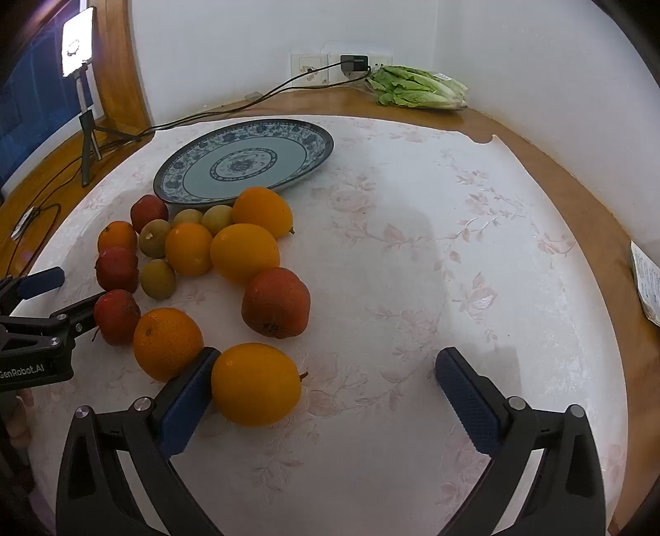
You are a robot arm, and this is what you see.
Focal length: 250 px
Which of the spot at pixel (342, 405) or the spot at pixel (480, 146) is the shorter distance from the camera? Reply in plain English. The spot at pixel (342, 405), I think.
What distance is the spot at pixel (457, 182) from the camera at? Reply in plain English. 20.4 centimetres.
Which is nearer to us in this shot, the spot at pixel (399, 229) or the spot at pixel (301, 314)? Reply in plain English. The spot at pixel (301, 314) is closest.
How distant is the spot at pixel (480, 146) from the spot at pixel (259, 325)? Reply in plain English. Roughly 34.3 centimetres.
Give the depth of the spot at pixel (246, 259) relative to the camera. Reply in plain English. It's about 12.1 centimetres away.
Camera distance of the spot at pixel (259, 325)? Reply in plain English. Somewhere near 10.9 centimetres.
